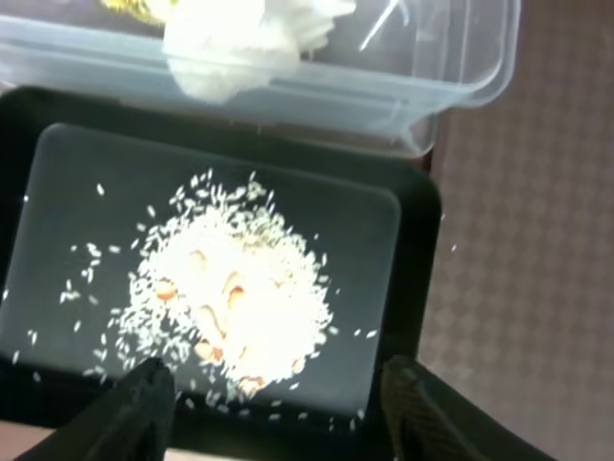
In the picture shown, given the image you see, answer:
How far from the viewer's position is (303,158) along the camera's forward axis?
264 millimetres

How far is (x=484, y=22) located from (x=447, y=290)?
0.166 meters

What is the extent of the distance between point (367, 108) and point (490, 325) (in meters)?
0.175

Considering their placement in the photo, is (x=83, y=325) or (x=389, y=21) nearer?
(x=83, y=325)

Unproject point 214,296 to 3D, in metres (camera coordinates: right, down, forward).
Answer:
(-0.061, 0.043, 0.266)

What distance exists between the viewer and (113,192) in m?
0.262

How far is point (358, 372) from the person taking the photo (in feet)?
0.925

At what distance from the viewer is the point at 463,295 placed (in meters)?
0.295

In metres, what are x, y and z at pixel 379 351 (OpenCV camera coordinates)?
(0.048, 0.081, 0.284)

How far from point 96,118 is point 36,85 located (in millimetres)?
41

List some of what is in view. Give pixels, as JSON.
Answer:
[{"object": "tissue", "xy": [233, 45]}]

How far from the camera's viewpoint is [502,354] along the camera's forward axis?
29.7cm

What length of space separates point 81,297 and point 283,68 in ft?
0.628

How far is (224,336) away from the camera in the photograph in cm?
26.7

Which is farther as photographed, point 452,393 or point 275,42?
point 275,42

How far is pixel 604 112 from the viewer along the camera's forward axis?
319 millimetres

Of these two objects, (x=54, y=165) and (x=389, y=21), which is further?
(x=389, y=21)

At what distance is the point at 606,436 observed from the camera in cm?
30.6
